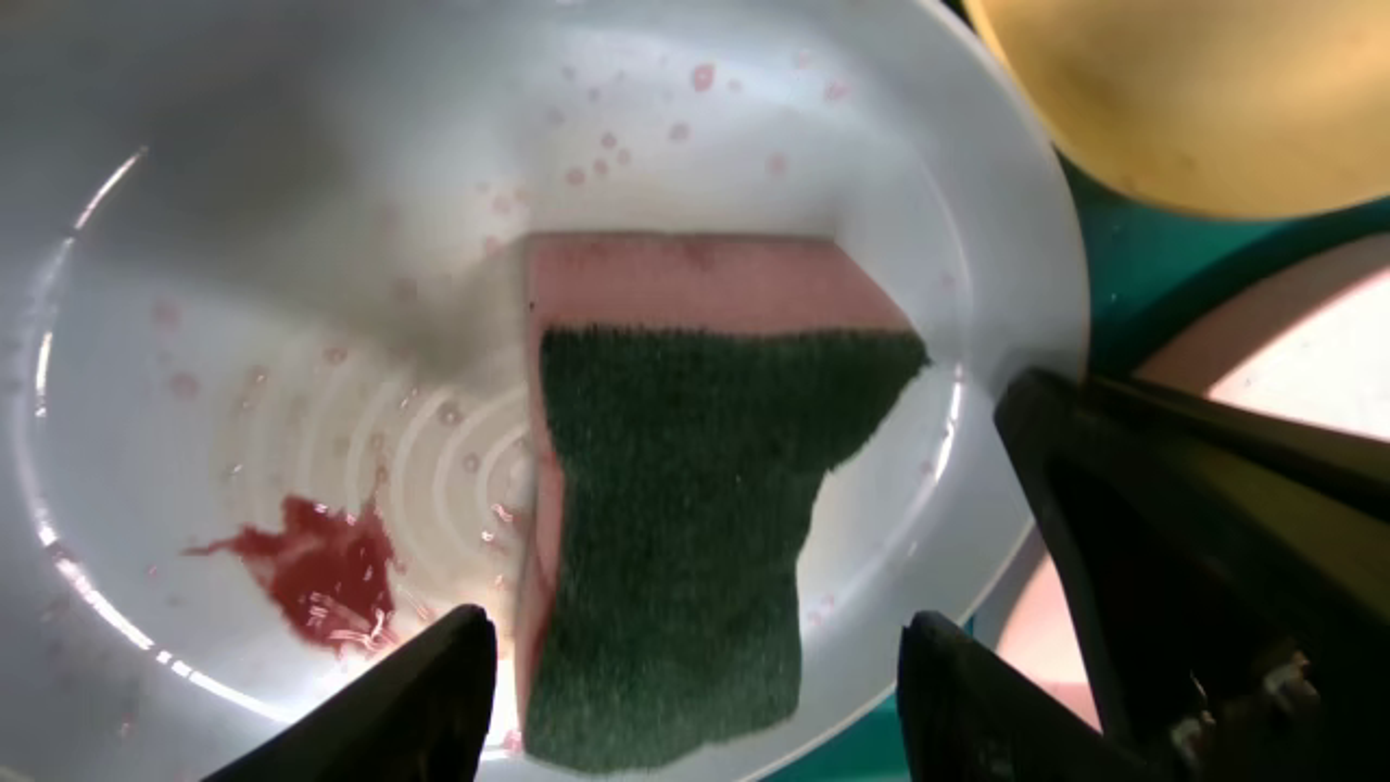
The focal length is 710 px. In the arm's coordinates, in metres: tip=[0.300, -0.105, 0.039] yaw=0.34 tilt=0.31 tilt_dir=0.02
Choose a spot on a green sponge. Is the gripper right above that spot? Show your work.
Green sponge: at (706, 422)
Going straight down, the gripper lands at: (660, 560)
Error right in the image ≈ 0.007 m
Error up in the image ≈ 0.025 m
Image right, in the arm's axes = (cos(yaw), sin(yaw)) = (cos(0.34), sin(0.34)) = (0.943, 0.333)
Image up, in the arm's axes = (-sin(yaw), cos(yaw)) = (-0.333, 0.943)
Move = error right × image right + error up × image up = 0.007 × (0.943, 0.333) + 0.025 × (-0.333, 0.943) = (-0.002, 0.026) m
Target = tip + move = (0.300, -0.105) + (-0.002, 0.026) = (0.298, -0.079) m
Distance to move = √((-0.002)² + 0.026²) = 0.026 m
Lined up (within 0.02 m)? 0.026 ≥ 0.02, so no
